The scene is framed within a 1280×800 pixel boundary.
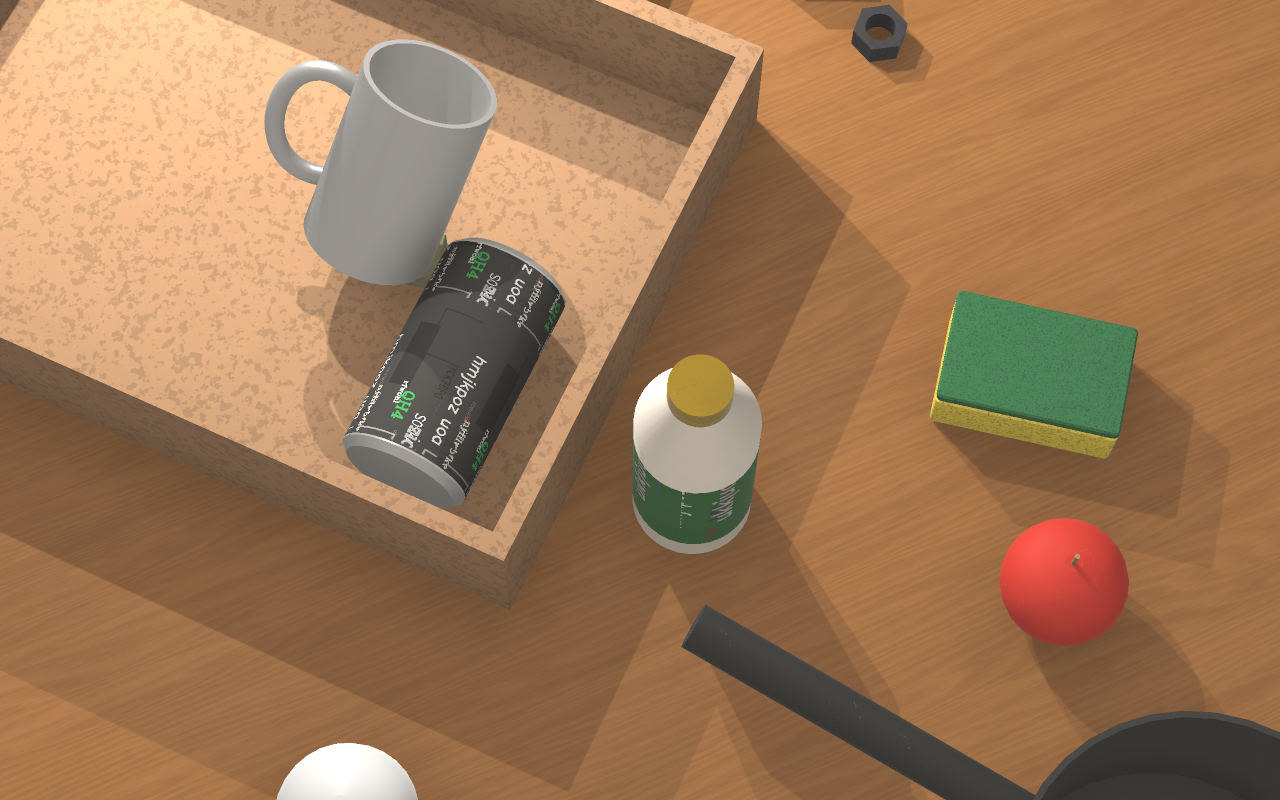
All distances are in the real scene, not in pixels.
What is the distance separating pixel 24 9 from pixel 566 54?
0.963 feet

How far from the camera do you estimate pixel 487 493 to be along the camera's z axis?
1263mm

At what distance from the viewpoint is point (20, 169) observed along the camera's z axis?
1329 mm

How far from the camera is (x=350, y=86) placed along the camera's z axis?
1223 millimetres

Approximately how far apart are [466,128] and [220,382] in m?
0.194

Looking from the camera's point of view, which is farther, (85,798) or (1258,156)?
(1258,156)

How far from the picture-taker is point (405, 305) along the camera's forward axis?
1.301 metres

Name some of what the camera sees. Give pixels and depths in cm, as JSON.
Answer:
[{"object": "mug", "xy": [388, 156], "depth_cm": 120.8}, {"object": "sponge", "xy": [1034, 374], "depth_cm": 125.6}]

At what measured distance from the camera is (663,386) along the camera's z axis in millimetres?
1159

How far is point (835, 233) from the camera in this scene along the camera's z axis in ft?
4.338

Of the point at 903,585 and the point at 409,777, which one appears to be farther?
the point at 903,585

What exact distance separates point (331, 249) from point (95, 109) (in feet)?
0.600

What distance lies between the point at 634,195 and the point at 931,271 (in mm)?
159

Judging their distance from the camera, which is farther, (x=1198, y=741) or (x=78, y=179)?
(x=78, y=179)

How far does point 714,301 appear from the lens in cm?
130.7

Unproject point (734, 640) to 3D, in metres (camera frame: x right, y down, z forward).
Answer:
(0.041, 0.105, 1.111)

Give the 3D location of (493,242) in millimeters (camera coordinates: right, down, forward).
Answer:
(-72, -77, 1246)

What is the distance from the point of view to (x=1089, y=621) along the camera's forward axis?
119.7 centimetres
